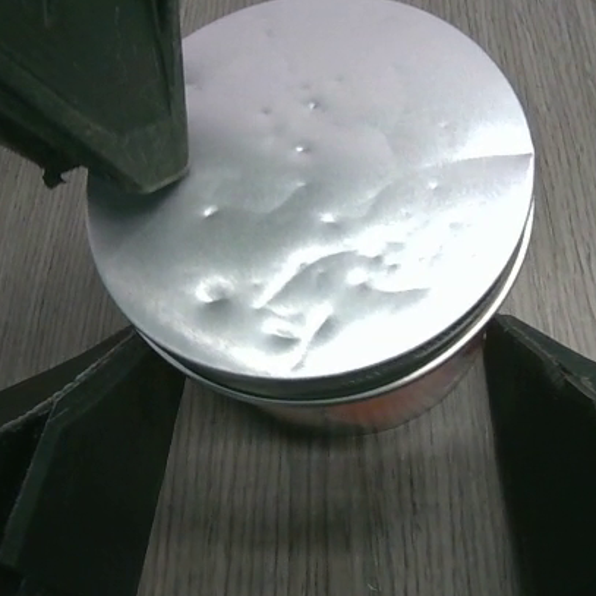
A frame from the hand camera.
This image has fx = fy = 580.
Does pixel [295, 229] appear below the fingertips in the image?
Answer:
No.
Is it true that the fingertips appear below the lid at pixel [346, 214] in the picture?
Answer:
Yes.
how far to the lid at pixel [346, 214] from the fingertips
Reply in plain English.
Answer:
About 59mm.
